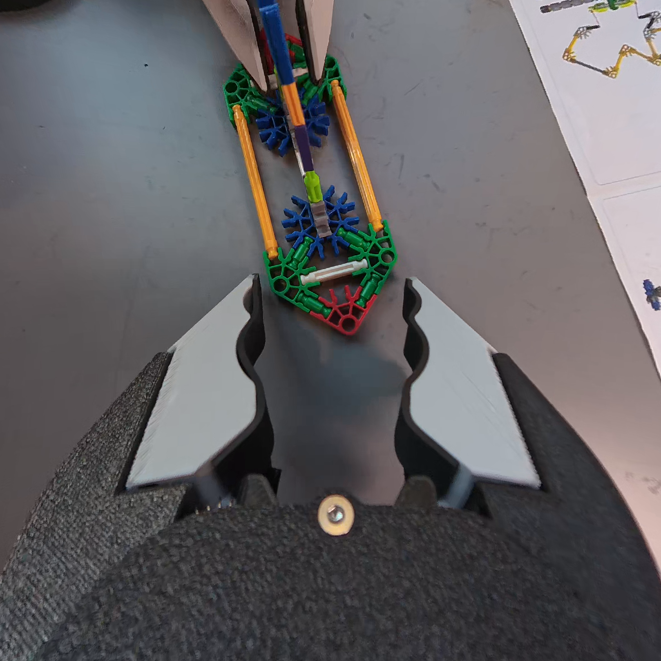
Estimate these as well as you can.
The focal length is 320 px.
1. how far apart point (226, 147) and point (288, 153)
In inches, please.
1.3 inches
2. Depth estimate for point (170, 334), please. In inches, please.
6.1 inches
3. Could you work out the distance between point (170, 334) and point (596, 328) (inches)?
8.3 inches
